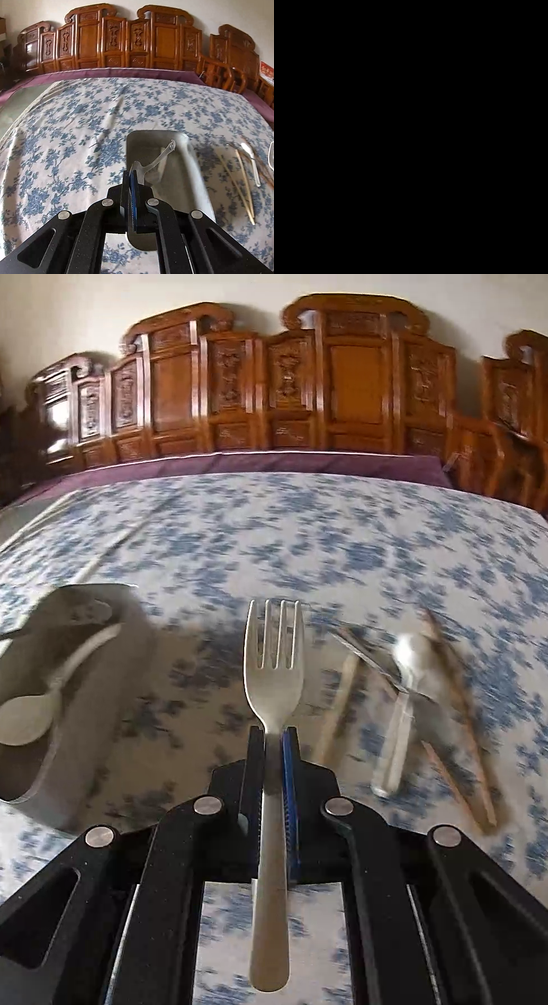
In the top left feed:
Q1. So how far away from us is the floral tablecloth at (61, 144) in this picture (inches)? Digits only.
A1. 12.0

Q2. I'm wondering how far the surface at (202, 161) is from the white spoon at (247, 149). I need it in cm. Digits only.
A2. 17.0

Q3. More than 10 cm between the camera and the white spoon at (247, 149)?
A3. Yes

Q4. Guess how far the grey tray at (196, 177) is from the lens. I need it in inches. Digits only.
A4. 8.5

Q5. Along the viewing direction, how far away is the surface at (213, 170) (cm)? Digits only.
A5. 27.1

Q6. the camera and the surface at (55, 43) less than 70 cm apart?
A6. No

